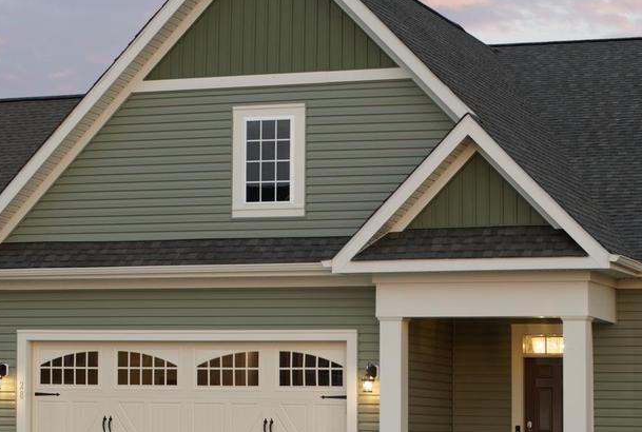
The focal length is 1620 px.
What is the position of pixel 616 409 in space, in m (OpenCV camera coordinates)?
(3.83, 2.51, 20.85)

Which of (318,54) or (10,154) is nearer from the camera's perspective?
(318,54)

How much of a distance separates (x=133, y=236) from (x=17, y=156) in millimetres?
8716

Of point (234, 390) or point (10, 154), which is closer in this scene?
point (234, 390)

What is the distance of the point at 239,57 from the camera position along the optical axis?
73.5 feet

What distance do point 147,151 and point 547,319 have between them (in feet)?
19.8

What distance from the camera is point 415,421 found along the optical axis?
21439mm

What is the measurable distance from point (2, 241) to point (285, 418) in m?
4.99

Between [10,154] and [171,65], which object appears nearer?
[171,65]

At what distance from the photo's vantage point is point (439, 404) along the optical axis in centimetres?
2234

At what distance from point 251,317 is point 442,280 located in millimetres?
3077

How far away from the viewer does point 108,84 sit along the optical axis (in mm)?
22661

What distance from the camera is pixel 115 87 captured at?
75.1 feet

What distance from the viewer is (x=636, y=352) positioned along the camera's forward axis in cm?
2084

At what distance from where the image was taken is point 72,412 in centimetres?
2286

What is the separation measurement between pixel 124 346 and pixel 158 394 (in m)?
0.85

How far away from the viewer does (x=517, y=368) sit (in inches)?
887

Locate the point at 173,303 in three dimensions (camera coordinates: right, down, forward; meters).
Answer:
(-2.00, 1.20, 22.28)

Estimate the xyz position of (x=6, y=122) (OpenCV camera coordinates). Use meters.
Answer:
(-6.13, -1.83, 32.10)

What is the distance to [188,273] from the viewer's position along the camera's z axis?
21.7 meters

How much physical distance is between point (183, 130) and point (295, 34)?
2075mm
